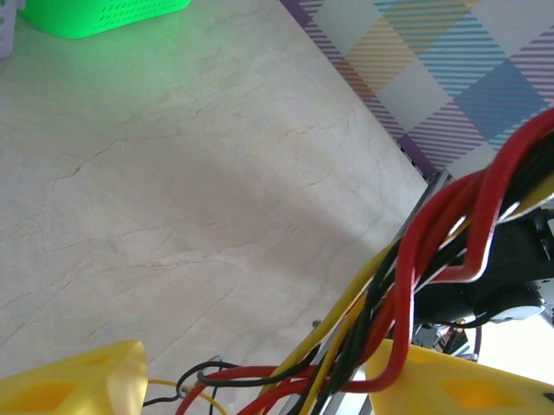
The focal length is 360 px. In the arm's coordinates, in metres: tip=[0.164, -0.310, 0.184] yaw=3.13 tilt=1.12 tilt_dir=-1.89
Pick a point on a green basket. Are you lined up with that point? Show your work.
Green basket: pixel (70, 18)
Going straight down, the gripper lands at: (104, 414)
Error right in the image ≈ -0.093 m
Error up in the image ≈ 0.271 m
Image right, in the arm's axes = (cos(yaw), sin(yaw)) = (cos(3.13), sin(3.13)) = (-1.000, 0.012)
Image up, in the arm's axes = (-sin(yaw), cos(yaw)) = (-0.012, -1.000)
Move = error right × image right + error up × image up = -0.093 × (-1.000, 0.012) + 0.271 × (-0.012, -1.000) = (0.090, -0.272) m
Target = tip + move = (0.164, -0.310) + (0.090, -0.272) = (0.254, -0.582) m
Length of the move = √(0.090² + (-0.272)²) = 0.287 m
Lined up (within 0.02 m)? 0.287 ≥ 0.02, so no
